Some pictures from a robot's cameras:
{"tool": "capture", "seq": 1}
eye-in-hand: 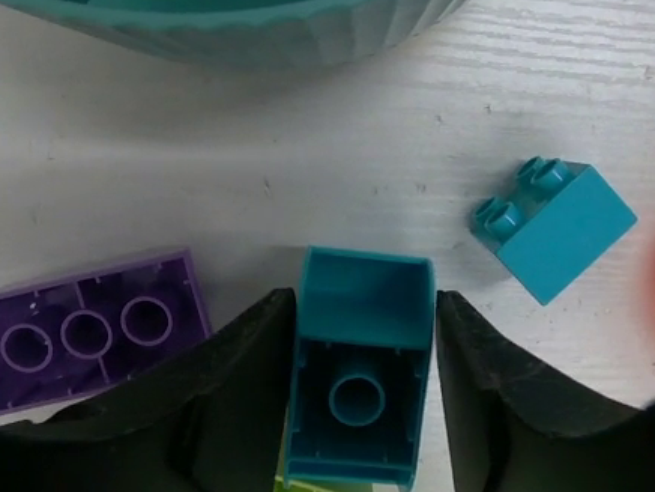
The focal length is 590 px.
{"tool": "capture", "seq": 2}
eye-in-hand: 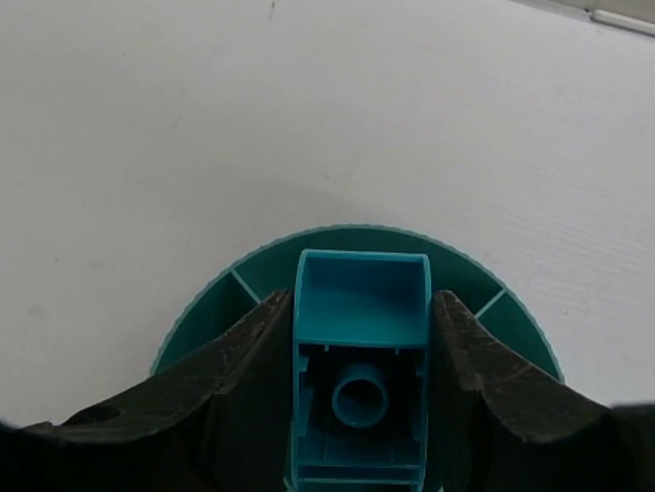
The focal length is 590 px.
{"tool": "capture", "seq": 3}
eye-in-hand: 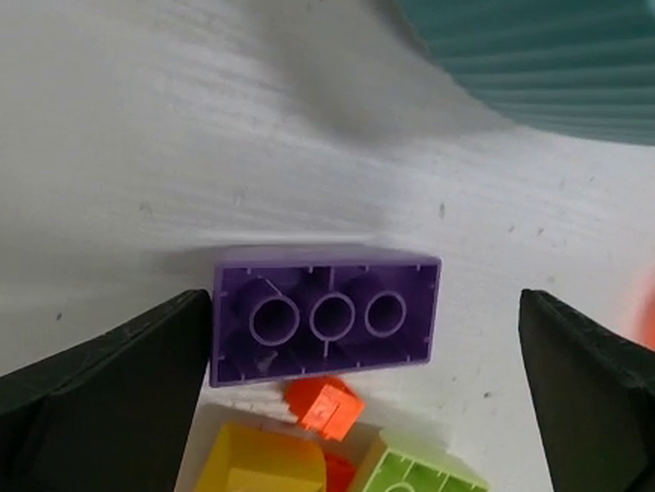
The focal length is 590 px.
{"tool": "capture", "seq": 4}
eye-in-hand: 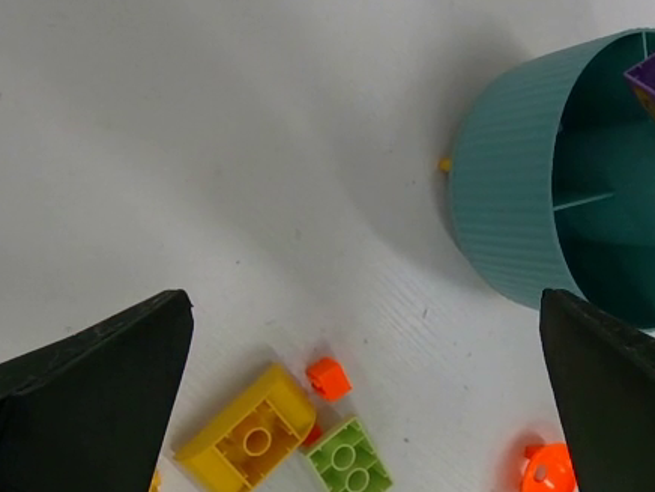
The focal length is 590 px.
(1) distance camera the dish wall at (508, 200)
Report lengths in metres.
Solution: 0.265 m.
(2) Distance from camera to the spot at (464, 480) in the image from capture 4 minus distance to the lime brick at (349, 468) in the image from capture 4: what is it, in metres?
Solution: By about 0.057 m.
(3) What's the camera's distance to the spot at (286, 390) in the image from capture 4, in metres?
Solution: The depth is 0.281 m.
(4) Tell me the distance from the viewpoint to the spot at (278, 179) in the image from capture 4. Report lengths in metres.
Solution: Somewhere near 0.291 m.
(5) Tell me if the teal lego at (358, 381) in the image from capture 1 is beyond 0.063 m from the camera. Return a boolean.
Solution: True
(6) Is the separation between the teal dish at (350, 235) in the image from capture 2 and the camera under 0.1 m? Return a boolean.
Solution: False
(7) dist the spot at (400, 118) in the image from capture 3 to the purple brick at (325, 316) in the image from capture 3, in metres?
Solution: approx 0.064 m
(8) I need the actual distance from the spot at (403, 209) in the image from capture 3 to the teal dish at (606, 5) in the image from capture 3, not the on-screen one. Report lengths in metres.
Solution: Straight line: 0.099 m.
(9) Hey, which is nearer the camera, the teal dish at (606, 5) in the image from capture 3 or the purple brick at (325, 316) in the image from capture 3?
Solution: Going with the teal dish.
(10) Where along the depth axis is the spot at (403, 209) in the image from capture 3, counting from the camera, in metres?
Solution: About 0.182 m.
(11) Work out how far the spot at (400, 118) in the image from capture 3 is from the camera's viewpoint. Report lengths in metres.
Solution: 0.176 m.
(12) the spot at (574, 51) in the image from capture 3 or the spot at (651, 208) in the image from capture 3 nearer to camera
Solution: It looks like the spot at (574, 51) in the image from capture 3 is nearer.
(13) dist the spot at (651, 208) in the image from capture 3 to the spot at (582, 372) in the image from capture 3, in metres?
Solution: Around 0.160 m.
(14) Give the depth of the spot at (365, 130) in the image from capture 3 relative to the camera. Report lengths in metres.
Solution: It's about 0.172 m away.
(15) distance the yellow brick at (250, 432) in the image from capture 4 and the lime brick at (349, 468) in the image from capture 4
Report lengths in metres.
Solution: roughly 0.060 m
